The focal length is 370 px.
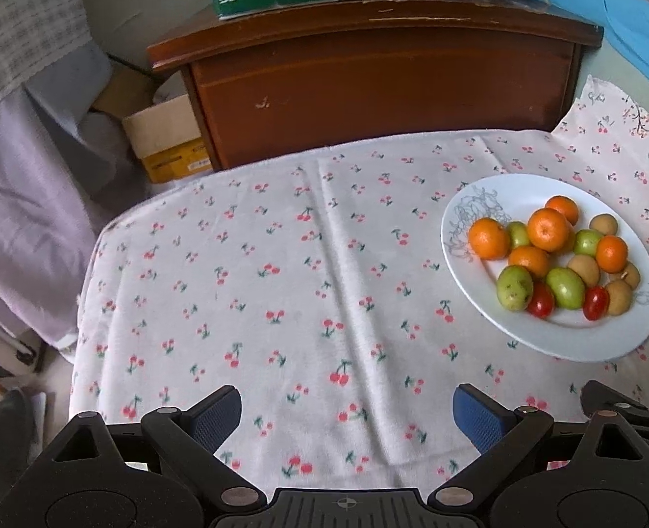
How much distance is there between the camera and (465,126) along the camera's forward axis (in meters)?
0.40

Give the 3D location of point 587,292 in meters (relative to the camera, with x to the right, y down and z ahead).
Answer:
(0.193, 0.016, 0.218)

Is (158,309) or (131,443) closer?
(131,443)

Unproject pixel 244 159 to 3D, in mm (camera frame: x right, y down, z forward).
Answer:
(-92, -121, 404)

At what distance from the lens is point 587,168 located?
1.143ft

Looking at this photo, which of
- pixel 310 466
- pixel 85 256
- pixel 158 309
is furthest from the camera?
pixel 85 256

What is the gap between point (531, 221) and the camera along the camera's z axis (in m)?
0.24

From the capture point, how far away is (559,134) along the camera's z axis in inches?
15.12

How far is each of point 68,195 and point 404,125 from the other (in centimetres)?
45.7

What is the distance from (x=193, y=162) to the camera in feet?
1.77

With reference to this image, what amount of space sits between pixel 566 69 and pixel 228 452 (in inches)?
20.90

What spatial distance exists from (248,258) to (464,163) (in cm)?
24.7

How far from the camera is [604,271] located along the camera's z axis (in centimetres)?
22.4

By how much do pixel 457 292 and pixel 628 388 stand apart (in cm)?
15.6

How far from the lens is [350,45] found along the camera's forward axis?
317mm

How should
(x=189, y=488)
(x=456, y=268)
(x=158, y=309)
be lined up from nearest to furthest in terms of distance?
(x=189, y=488) → (x=456, y=268) → (x=158, y=309)

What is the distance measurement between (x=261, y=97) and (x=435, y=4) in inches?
7.81

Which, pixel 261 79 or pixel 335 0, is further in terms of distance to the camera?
pixel 261 79

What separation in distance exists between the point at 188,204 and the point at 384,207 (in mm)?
205

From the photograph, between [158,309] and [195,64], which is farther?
[195,64]

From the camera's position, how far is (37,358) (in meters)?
0.65

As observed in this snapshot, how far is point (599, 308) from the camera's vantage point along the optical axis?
21.1 centimetres

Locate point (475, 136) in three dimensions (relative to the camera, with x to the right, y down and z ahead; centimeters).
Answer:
(17.6, -15.6, 39.2)
